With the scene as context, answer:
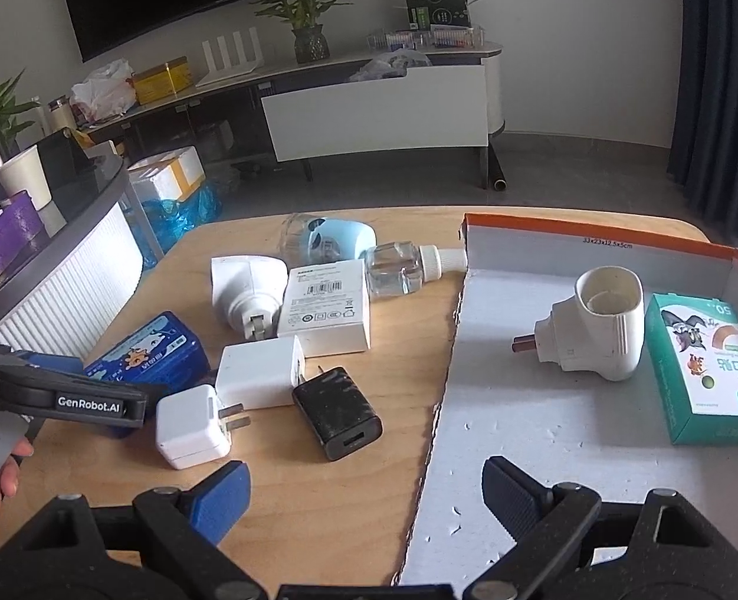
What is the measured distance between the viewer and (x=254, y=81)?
118.1cm

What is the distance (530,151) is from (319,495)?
1531 millimetres

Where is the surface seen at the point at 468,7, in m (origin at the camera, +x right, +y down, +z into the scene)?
(0.319, -0.970, 1.187)

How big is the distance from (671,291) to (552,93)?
133.8cm

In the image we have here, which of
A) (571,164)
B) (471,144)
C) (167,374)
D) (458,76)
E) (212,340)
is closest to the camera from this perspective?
(167,374)

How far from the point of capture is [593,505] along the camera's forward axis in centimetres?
7.4

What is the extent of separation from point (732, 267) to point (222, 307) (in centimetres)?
38.1

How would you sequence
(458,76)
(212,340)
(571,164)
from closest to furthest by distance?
(212,340) < (458,76) < (571,164)

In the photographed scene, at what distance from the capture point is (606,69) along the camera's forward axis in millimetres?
1211

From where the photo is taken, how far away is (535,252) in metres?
0.31

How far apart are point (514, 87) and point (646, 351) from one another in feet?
4.57

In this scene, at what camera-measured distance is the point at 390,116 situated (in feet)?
3.54

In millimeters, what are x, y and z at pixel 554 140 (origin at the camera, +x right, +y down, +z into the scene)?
(664, -596, 1432)

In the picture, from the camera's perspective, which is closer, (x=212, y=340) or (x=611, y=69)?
(x=212, y=340)

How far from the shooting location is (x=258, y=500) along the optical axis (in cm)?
20.7

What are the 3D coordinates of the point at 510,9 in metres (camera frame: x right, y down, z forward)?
(0.455, -0.972, 1.162)

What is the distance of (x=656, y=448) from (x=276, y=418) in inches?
8.52

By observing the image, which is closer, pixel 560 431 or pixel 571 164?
pixel 560 431

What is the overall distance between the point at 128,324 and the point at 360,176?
119.6 cm

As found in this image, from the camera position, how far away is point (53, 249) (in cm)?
44.2

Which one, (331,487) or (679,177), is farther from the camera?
(679,177)

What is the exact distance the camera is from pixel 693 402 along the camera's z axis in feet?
0.57

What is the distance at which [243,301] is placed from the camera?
11.13 inches
